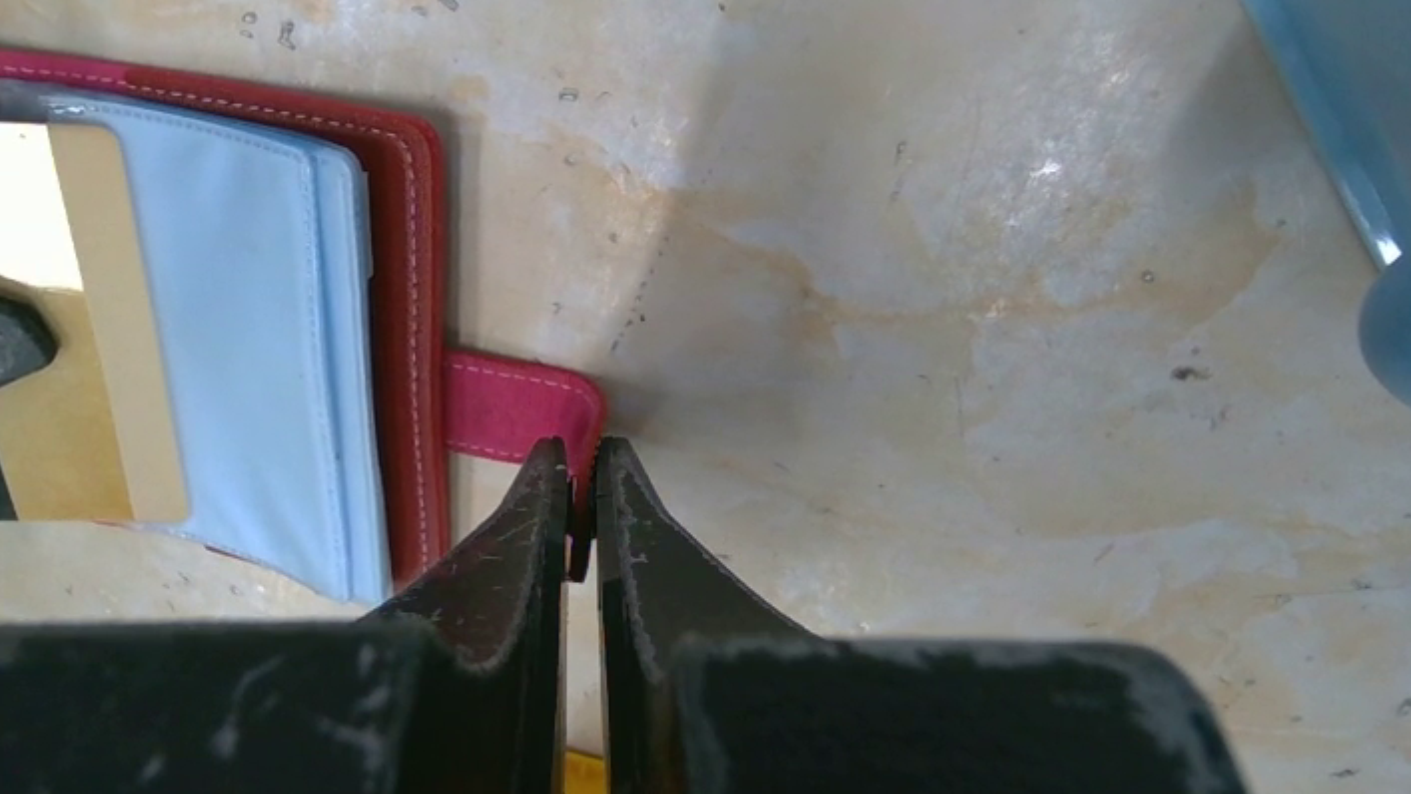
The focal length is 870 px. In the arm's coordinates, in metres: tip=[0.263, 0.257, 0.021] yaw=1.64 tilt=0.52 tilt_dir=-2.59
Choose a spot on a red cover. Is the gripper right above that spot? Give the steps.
Red cover: pixel (466, 401)
Where the gripper would land: (598, 433)
Offset right in the picture ~ -0.024 m
Offset up in the picture ~ 0.005 m
Picture right, in the arm's axes = (cos(yaw), sin(yaw)) = (cos(1.64), sin(1.64)) = (-0.069, 0.998)
Picture up, in the arm's axes = (-sin(yaw), cos(yaw)) = (-0.998, -0.069)
Move = offset right * picture right + offset up * picture up = -0.024 * (-0.069, 0.998) + 0.005 * (-0.998, -0.069) = (-0.003, -0.024) m
Goal = tip + move = (0.263, 0.257) + (-0.003, -0.024) = (0.260, 0.233) m
Distance to move = sqrt((-0.003)**2 + (-0.024)**2) = 0.024 m
Lined up (within 0.02 m)? 0.024 >= 0.02, so no
